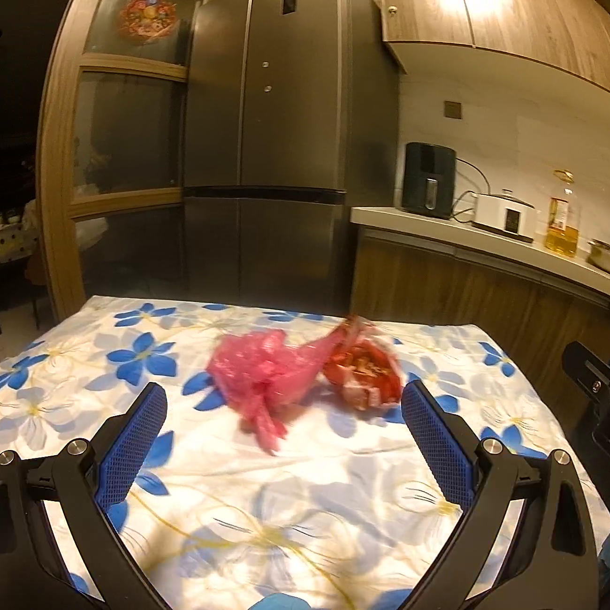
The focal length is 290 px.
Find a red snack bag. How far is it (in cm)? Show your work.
Position in the image: (364, 369)
Edges: (352, 407), (381, 331)
Apparent span = sqrt((381 - 352)^2 + (407 - 331)^2) = 81 px
Real span ≈ 7.8 cm
Depth = focal length * real span / apparent span = 290 * 7.8 / 81 = 27.9 cm
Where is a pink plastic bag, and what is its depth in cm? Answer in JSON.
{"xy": [260, 376], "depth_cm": 22.5}
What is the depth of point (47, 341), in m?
0.33
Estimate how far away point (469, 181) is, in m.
1.01
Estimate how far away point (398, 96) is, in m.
1.03
